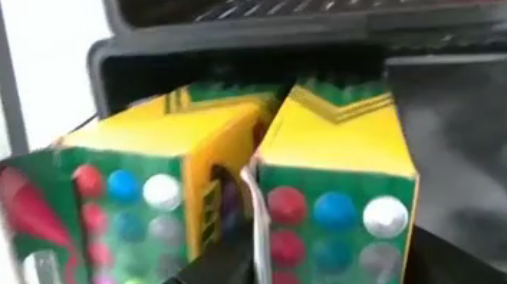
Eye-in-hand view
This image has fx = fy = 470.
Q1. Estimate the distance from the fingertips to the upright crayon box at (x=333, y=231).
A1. 2.9 cm

